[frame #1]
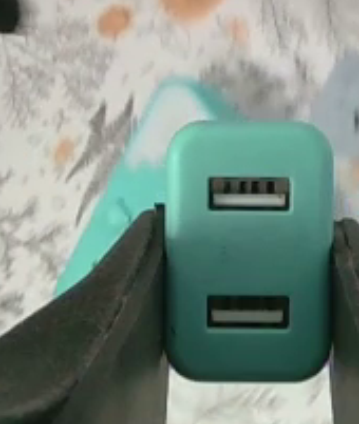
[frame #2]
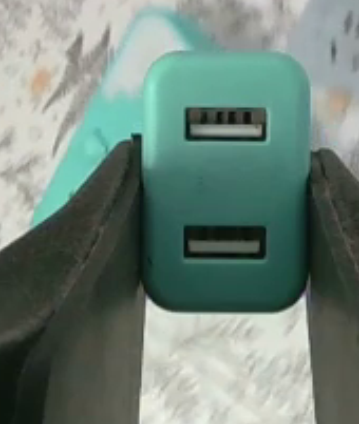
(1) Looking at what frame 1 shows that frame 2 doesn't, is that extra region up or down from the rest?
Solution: up
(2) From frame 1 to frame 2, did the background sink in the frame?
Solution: no
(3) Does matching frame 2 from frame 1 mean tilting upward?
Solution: no
